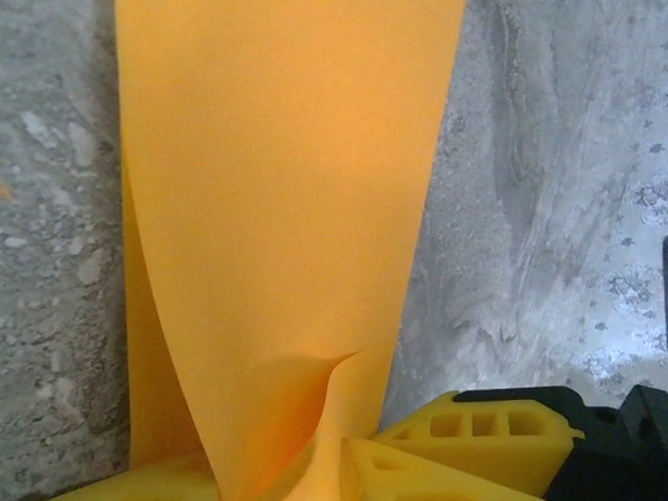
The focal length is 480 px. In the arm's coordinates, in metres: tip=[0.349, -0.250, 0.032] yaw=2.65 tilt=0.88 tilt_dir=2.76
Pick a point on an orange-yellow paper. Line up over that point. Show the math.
Orange-yellow paper: pixel (281, 108)
Where the gripper would land: (243, 441)
Error right in the picture ≈ 0.014 m
Error up in the picture ≈ 0.064 m
Picture right, in the arm's axes = (cos(yaw), sin(yaw)) = (cos(2.65), sin(2.65)) = (-0.882, 0.472)
Picture up, in the arm's axes = (-sin(yaw), cos(yaw)) = (-0.472, -0.882)
Move = error right × picture right + error up × picture up = 0.014 × (-0.882, 0.472) + 0.064 × (-0.472, -0.882) = (-0.043, -0.050) m
New position = tip + move = (0.349, -0.250) + (-0.043, -0.050) = (0.306, -0.300) m
Distance to move = √((-0.043)² + (-0.050)²) = 0.066 m
Lined up to begin with (within 0.02 m)? 0.066 ≥ 0.02, so no
